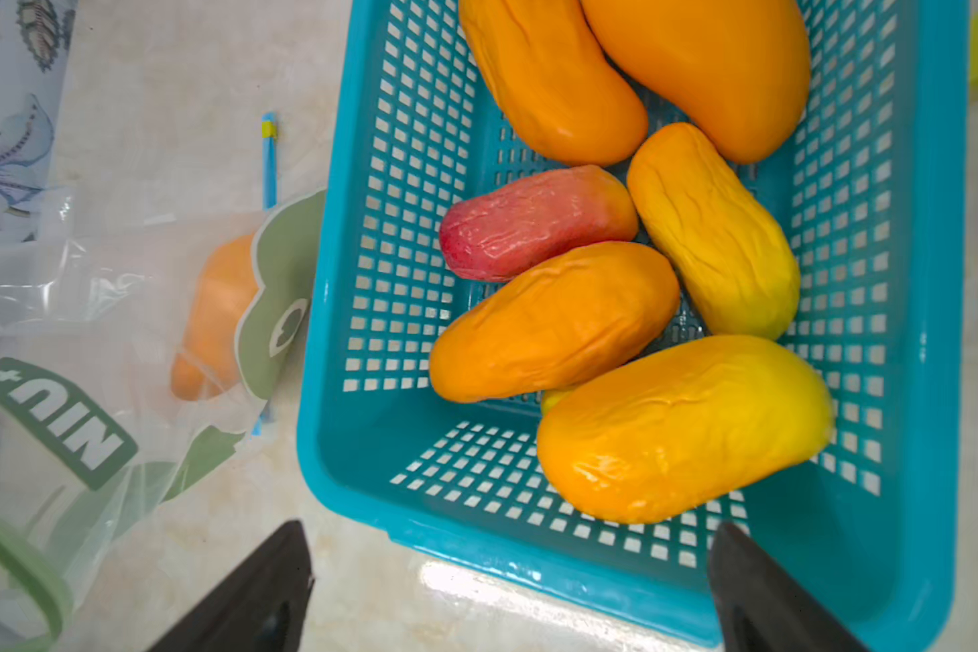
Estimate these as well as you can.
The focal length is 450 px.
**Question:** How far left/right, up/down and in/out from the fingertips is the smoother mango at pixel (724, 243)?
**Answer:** right by 10 cm / up by 2 cm / forward by 14 cm

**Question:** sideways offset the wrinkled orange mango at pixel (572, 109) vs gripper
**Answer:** right by 3 cm

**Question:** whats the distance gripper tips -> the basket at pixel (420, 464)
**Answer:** approx. 16 cm

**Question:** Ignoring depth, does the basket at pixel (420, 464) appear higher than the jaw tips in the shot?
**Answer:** yes

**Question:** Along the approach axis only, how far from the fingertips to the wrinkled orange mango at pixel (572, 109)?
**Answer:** approx. 20 cm

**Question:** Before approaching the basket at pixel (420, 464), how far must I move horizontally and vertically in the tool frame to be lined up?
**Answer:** left by 5 cm / down by 9 cm

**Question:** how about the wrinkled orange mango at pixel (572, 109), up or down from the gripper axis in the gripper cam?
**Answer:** up

